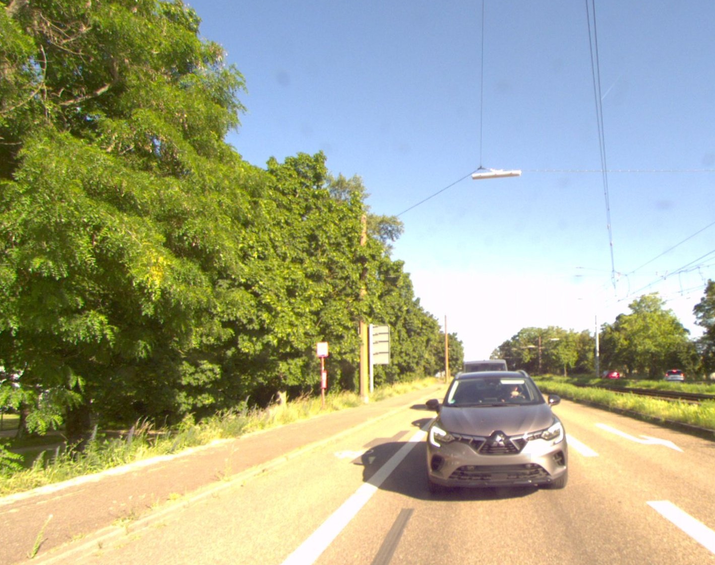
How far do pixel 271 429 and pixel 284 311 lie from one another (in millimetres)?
3690

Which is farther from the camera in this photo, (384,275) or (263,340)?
(384,275)

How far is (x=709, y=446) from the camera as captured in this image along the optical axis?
7479mm

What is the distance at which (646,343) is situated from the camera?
5911 cm

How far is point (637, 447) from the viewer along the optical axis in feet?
26.3

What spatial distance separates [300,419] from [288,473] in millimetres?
8953

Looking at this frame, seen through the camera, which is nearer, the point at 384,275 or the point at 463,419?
the point at 463,419

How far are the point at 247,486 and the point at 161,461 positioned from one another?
134 inches

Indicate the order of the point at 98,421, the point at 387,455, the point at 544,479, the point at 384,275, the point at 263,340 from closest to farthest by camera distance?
the point at 544,479 → the point at 387,455 → the point at 263,340 → the point at 98,421 → the point at 384,275

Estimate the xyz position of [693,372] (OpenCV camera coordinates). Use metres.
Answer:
(44.38, 10.87, 51.44)

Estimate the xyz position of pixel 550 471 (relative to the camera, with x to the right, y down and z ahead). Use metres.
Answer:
(2.17, 2.10, 4.60)

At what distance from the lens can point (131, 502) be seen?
22.4ft

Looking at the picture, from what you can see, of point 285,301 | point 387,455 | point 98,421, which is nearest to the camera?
point 387,455

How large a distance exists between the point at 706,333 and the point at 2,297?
59.5m

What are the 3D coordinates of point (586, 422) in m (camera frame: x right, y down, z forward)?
(6.98, 4.16, 12.42)

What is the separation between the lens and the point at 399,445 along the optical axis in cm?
1073

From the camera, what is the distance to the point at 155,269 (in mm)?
6742

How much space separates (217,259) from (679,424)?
10.7 meters

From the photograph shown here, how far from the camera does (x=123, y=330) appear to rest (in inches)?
428

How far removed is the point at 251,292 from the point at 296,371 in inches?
373

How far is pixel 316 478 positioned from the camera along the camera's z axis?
7.80 metres

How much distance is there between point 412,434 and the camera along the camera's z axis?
12321 millimetres

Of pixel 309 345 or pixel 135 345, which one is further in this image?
pixel 309 345
